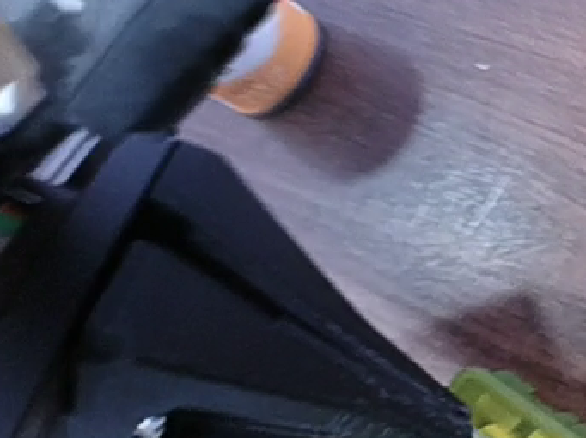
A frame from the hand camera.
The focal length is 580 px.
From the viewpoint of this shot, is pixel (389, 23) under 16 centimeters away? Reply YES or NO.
NO.
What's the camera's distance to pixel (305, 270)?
The picture puts pixel (305, 270) at a depth of 10.4 centimeters.
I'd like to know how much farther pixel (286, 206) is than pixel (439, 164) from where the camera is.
The range offset of pixel (286, 206) beyond pixel (439, 164) is 4.2 centimeters.
